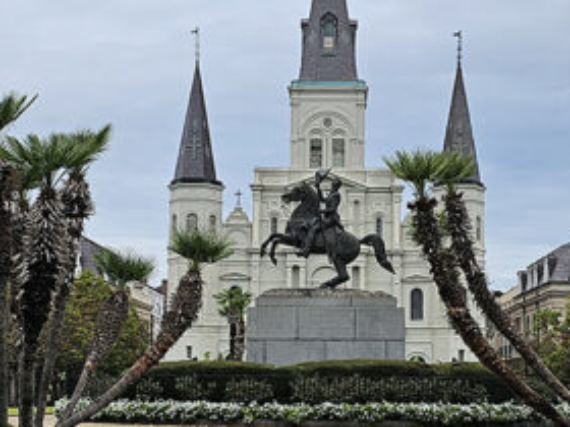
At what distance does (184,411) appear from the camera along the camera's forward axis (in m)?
28.8

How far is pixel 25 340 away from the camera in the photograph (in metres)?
16.2

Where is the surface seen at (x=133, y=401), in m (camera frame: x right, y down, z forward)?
(-4.24, 5.28, 30.30)

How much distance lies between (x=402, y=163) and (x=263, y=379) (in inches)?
581

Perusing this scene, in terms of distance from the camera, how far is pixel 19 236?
1670 centimetres

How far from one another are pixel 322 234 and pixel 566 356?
1200 inches

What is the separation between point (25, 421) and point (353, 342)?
18.7 metres

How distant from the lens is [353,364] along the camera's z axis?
30.2 metres

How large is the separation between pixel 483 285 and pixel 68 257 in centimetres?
676

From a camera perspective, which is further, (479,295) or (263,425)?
(263,425)

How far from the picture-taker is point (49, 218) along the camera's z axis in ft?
51.4

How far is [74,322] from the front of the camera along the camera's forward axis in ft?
198

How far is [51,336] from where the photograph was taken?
17560 mm

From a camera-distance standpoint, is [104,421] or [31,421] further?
[104,421]

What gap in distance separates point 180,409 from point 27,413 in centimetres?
1281

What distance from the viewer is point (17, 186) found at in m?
16.3

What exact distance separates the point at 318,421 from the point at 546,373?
479 inches

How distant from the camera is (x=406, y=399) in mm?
30141

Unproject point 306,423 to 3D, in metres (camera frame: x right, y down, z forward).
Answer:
(0.57, 5.58, 28.49)

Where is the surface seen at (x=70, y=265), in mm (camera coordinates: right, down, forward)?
(-3241, 794, 16489)
